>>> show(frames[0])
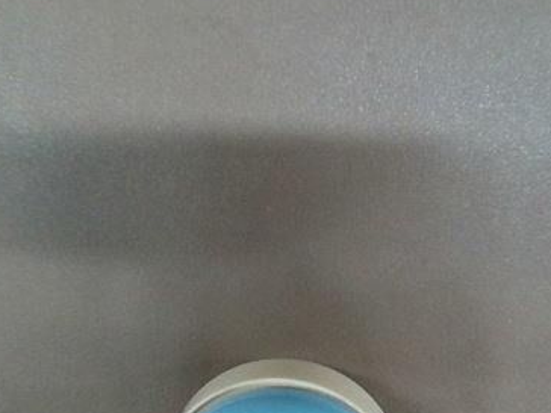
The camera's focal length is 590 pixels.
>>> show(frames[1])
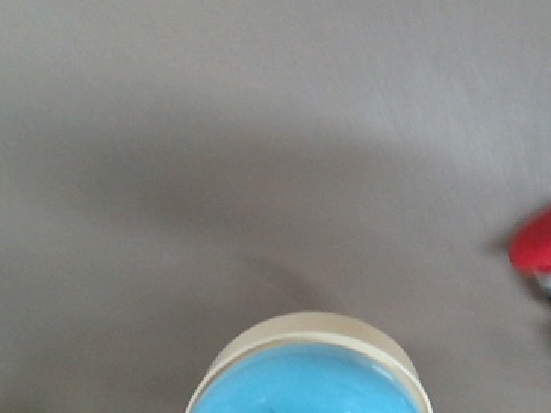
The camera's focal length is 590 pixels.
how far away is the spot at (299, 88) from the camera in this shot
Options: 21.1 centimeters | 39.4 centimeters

21.1 centimeters

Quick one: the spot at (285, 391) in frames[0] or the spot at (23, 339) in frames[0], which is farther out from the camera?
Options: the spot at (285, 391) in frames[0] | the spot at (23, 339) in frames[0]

the spot at (23, 339) in frames[0]

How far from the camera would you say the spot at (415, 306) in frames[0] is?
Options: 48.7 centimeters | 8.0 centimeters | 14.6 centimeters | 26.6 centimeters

14.6 centimeters

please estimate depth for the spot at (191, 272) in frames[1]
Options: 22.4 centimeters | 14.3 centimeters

22.4 centimeters

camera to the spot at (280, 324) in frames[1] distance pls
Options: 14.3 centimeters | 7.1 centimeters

14.3 centimeters

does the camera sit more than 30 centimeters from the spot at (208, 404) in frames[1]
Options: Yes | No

No

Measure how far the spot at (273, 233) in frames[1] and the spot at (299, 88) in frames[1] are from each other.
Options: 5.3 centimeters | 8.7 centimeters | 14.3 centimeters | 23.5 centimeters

5.3 centimeters

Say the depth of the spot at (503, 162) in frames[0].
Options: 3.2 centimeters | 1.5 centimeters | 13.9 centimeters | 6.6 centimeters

13.9 centimeters

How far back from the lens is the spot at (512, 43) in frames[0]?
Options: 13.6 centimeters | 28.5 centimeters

13.6 centimeters

